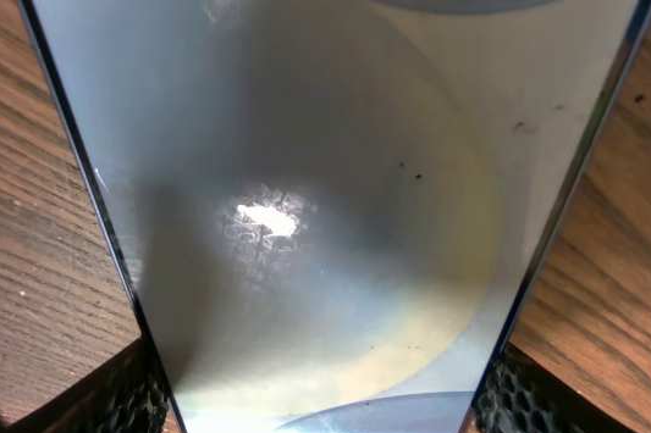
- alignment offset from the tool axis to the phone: right 0.0in; up 2.2in
